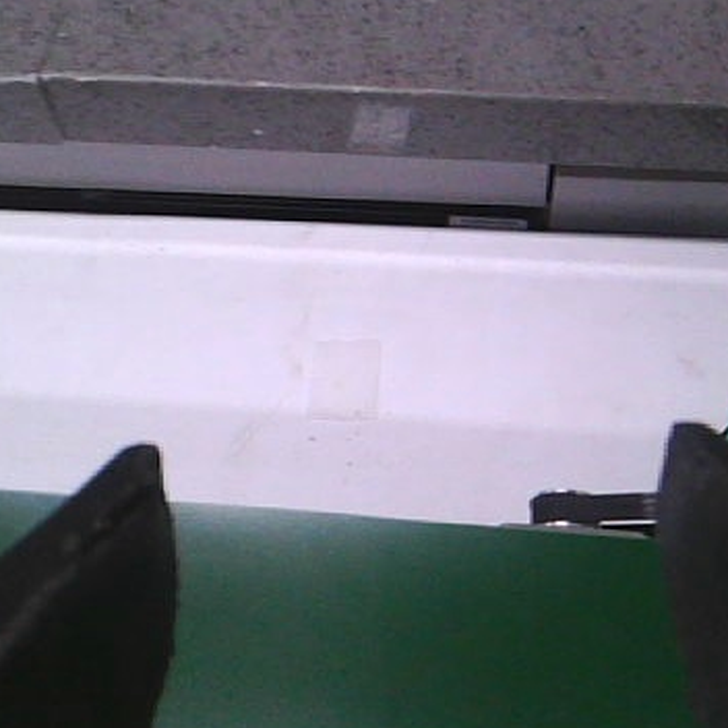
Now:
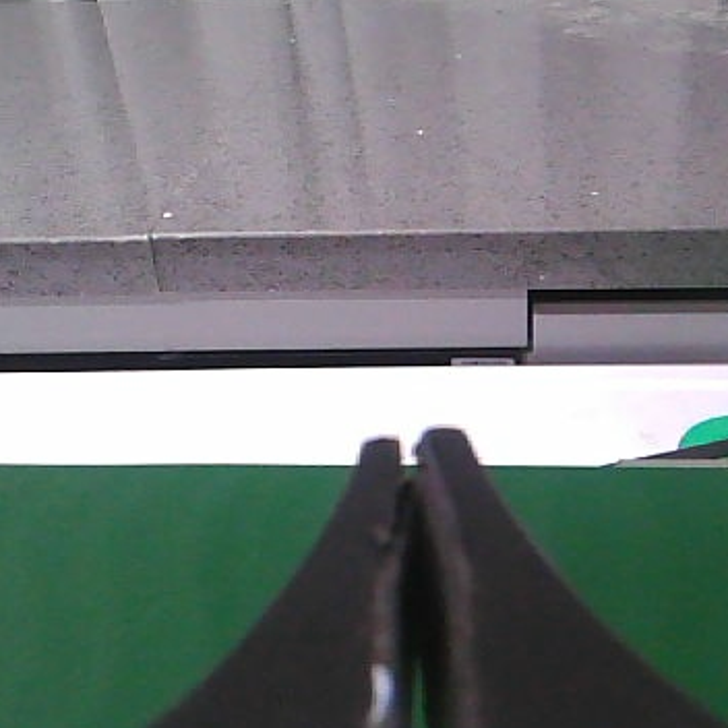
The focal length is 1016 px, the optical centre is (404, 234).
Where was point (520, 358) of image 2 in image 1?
[535, 221]
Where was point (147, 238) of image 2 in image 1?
[36, 80]
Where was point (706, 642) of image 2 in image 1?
out of view
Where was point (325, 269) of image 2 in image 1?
[283, 128]
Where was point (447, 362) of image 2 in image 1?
[442, 222]
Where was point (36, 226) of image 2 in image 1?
out of view
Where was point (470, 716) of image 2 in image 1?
on the gripper
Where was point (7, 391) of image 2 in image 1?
out of view
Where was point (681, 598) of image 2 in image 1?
out of view
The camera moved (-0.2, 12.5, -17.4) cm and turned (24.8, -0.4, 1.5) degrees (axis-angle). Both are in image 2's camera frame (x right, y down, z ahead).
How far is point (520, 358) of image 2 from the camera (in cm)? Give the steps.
In image 1: (535, 221)
Lens distortion: small
Without the rotation = (535, 221) rotated by (-24.8, 0.4, -1.5) degrees = (561, 684)
Parallax in y = 684 - 358 = 326 px
Pixels from centre = 684 - 234 = 450 px
Depth = (focal length · move down - pixels from centre · move ahead) / parallax = (1016 · 12.5 - 450 · (-17.4)) / 326 = (12700 - (-7830)) / 326 = 20530 / 326 = 63.0 cm
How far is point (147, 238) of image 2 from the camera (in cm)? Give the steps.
In image 1: (36, 80)
Lens distortion: small
Without the rotation = (36, 80) rotated by (-24.8, 0.4, -1.5) degrees = (35, 539)
Parallax in y = 539 - 238 = 301 px
Pixels from centre = 539 - 234 = 305 px
Depth = (focal length · move down - pixels from centre · move ahead) / parallax = (1016 · 12.5 - 305 · (-17.4)) / 301 = (12700 - (-5307)) / 301 = 18007 / 301 = 59.8 cm
